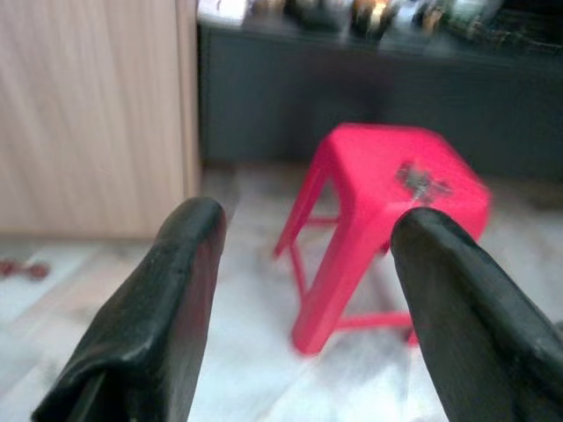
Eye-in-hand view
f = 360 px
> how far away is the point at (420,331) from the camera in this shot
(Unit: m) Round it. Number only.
0.09
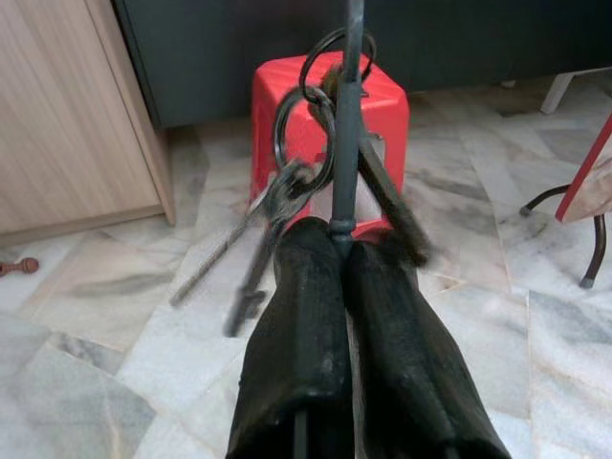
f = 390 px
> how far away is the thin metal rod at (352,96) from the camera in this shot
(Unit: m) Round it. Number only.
0.10
